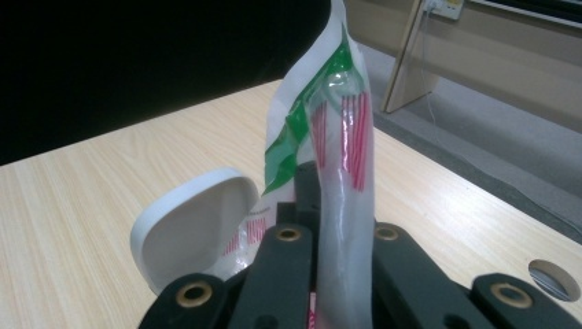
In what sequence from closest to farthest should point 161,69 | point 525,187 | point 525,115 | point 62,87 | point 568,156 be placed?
point 62,87
point 161,69
point 525,187
point 568,156
point 525,115

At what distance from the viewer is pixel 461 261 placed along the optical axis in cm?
33.9

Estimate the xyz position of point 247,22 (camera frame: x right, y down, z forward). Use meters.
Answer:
(-0.120, -0.409, 0.847)

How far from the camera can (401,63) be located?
1.57 meters

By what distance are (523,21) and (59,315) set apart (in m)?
1.57

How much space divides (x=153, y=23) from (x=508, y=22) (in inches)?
51.50

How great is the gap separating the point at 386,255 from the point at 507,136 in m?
2.05

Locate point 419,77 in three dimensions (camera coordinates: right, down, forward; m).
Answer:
(0.770, -0.526, 1.766)

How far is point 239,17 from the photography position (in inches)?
32.19

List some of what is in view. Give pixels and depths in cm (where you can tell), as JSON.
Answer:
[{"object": "lid", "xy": [192, 220], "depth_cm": 15.4}, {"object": "bag", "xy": [343, 130]}]

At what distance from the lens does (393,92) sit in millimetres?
1674

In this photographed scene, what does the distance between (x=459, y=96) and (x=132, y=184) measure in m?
2.17

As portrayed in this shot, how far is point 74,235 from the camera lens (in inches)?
12.68

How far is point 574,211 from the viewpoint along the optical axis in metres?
1.30

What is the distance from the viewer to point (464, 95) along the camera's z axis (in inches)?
79.59

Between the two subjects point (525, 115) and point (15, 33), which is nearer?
point (15, 33)

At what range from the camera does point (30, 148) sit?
2.110 feet

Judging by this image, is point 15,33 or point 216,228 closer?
point 216,228
